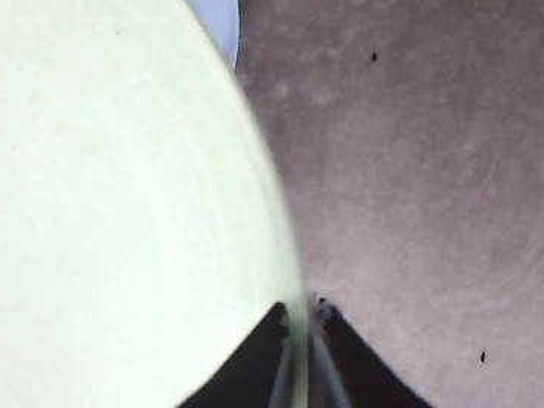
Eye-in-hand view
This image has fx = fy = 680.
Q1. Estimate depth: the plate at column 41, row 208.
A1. Depth: 16.9 cm.

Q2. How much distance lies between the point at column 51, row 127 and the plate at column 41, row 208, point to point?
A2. Looks like 2.1 cm.

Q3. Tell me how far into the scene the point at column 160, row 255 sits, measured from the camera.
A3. Looks like 15.8 cm.

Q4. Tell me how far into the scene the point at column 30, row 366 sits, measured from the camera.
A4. Looks like 18.3 cm.

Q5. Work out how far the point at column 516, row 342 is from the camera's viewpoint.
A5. The camera is 34.2 cm from the point at column 516, row 342.

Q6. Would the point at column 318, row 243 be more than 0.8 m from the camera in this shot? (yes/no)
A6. No.

